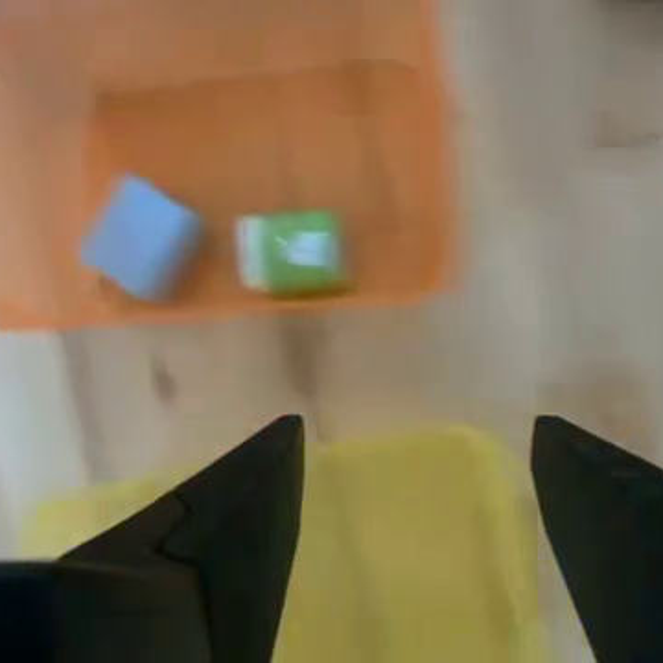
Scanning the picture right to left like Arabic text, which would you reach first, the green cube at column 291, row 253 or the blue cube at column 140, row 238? the green cube
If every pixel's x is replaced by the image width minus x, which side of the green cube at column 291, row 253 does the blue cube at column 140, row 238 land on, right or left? right
